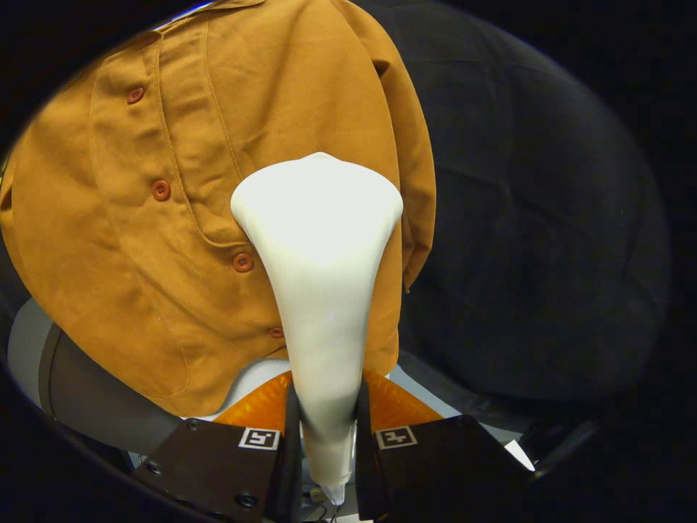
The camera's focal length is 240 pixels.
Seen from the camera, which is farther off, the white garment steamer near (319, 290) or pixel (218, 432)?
The white garment steamer near (319, 290).
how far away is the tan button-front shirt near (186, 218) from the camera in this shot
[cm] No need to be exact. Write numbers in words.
Thirteen centimetres.
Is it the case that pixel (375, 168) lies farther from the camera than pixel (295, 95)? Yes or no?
Yes.
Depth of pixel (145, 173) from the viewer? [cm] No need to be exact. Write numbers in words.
Ten centimetres.
